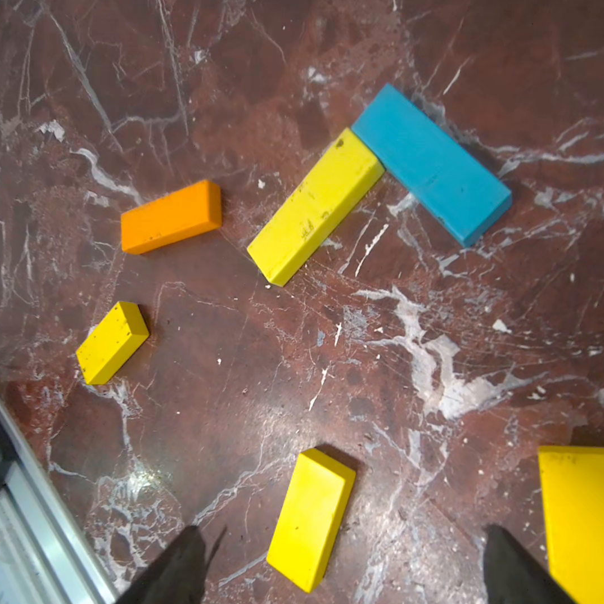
my fingertips and the yellow block at (316, 207): how far apart in centimetres?
17
